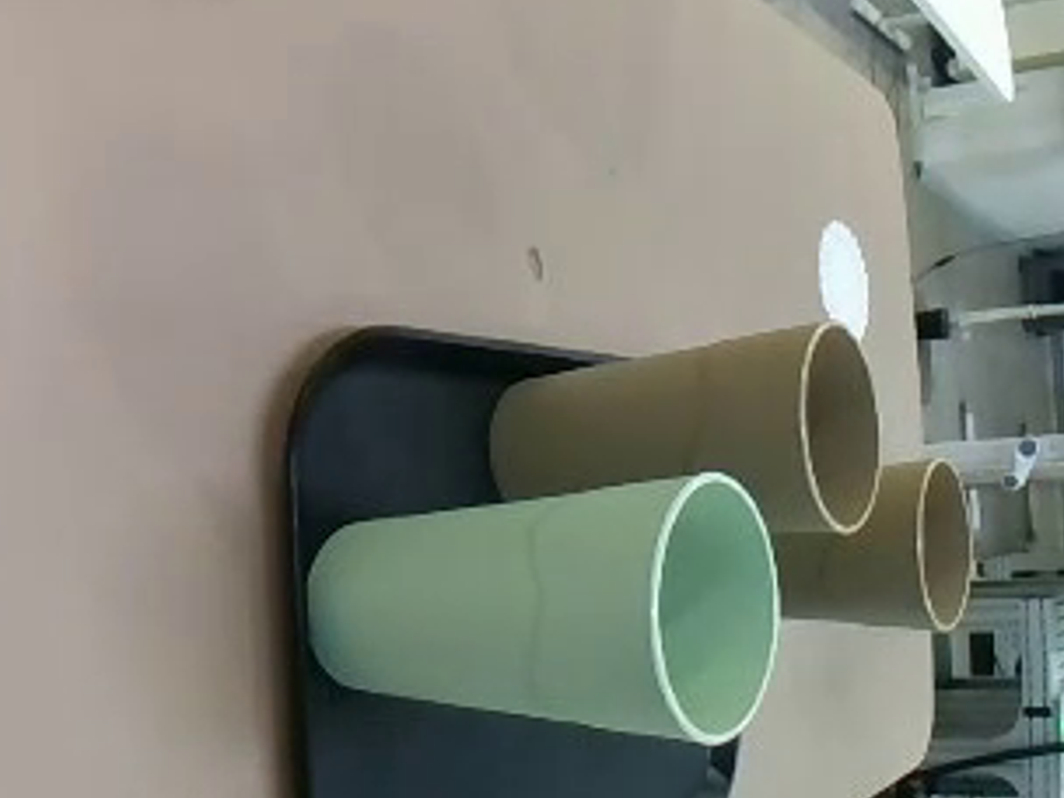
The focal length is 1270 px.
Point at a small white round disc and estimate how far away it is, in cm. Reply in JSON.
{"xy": [845, 285], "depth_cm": 95.4}
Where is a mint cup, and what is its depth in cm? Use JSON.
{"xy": [617, 607], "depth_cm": 37.6}
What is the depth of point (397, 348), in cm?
50.7
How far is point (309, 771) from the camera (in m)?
0.447
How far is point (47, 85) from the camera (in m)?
0.372
